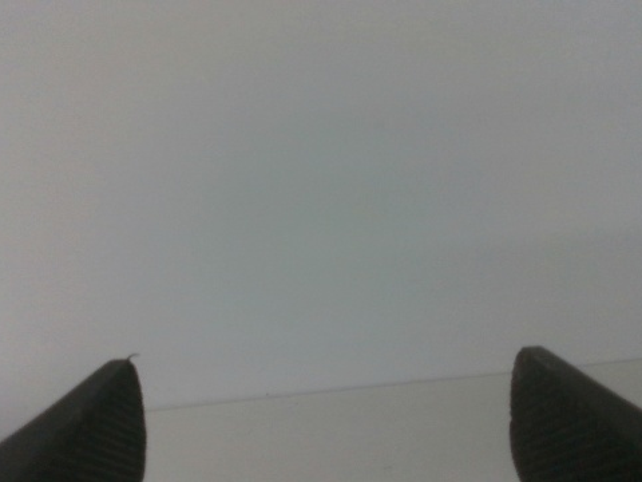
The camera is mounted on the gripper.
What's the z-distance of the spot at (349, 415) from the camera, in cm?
65.9cm.
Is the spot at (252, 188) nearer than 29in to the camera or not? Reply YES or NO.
YES.
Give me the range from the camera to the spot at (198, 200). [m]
0.579m.
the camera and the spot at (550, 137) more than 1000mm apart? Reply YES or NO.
NO.
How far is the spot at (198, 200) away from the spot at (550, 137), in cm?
34.0cm.
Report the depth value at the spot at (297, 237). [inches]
23.8in.
